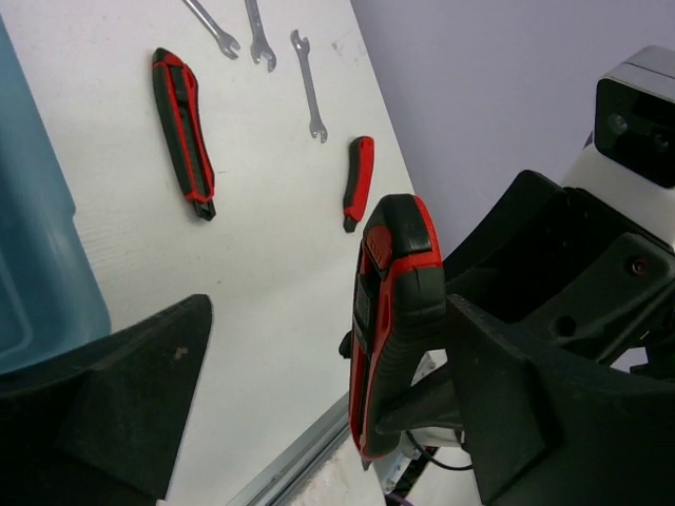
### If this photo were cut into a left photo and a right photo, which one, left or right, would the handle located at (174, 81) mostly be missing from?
right

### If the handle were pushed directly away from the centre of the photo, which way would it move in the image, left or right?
left

